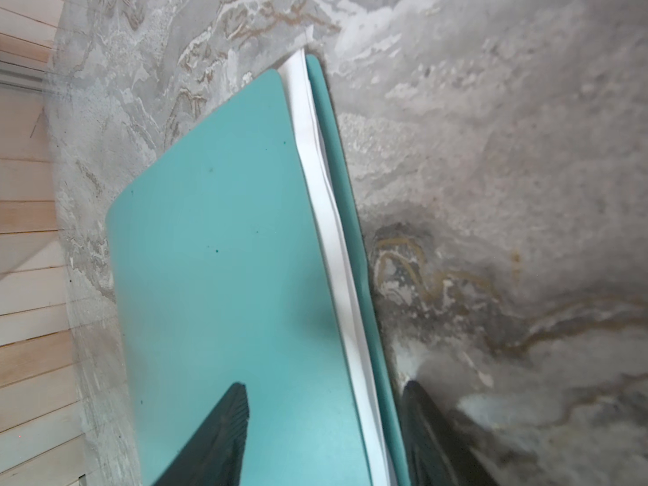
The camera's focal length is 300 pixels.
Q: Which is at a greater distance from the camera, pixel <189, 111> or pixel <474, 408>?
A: Pixel <189, 111>
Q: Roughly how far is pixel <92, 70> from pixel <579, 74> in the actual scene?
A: 40.5 cm
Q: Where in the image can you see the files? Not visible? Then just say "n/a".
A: <327, 226>
